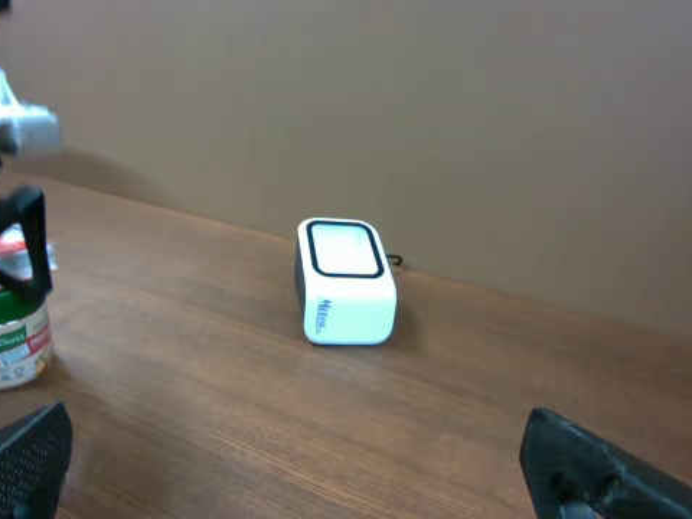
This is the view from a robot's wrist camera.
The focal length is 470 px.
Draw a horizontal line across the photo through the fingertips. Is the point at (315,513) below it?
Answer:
Yes.
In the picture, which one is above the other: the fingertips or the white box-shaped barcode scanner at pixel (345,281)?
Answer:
The white box-shaped barcode scanner at pixel (345,281).
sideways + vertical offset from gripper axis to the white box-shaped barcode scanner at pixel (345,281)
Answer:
4.4 centimetres to the right, 13.4 centimetres down.
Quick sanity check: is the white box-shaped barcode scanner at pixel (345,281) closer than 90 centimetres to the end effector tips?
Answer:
Yes.
